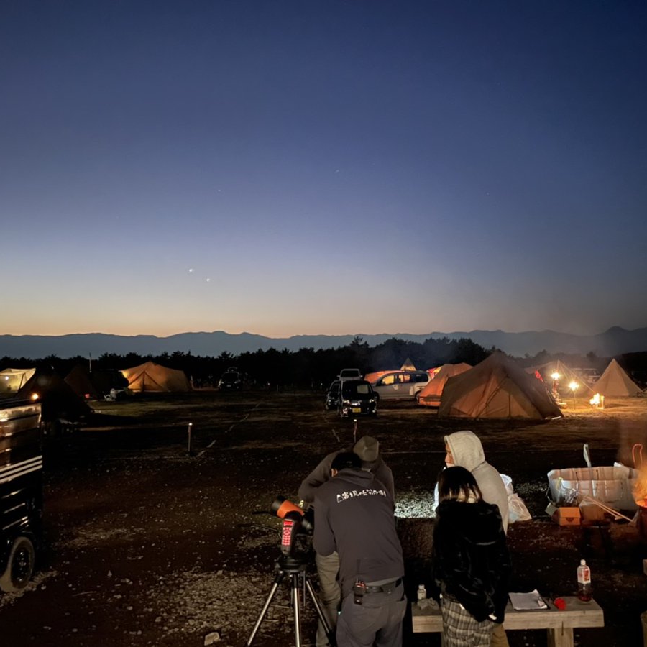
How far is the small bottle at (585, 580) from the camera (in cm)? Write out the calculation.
Endpoints: (583, 559), (585, 601)
Real size ≈ 34.1 cm
Size in pixels = √((585 − 583)² + (601 − 559)²) = 42 px
Focal length ≈ 580 px
Distance = focal length × real size / size in pixels = 580 × 34.1 / 42 = 470.9 cm
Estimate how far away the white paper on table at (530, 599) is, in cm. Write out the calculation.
Endpoints: (511, 605), (545, 601)
Real size ≈ 26.9 cm
Size in pixels = √((545 − 511)² + (605 − 601)²) = 34 px
Distance = focal length × real size / size in pixels = 580 × 26.9 / 34 = 458.9 cm
